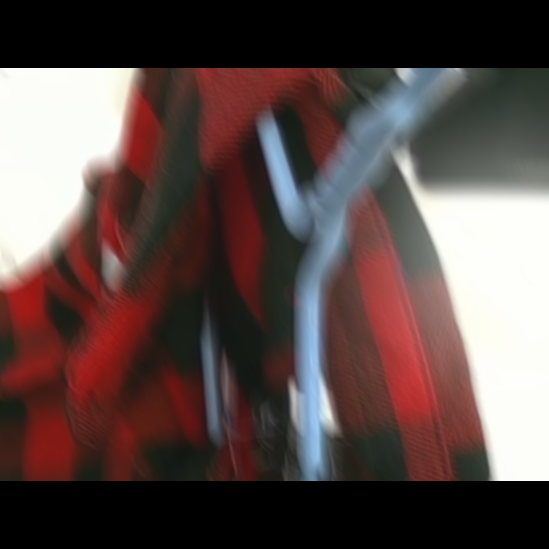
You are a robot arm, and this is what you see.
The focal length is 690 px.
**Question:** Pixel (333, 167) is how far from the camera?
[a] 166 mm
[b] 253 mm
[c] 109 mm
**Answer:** c

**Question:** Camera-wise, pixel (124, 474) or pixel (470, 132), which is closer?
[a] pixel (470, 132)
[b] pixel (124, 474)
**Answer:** a

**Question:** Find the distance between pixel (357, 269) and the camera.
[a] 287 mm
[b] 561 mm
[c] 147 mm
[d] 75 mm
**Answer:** c

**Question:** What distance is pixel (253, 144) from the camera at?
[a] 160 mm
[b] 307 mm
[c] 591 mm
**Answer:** a

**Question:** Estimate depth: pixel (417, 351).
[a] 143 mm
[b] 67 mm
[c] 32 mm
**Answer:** a

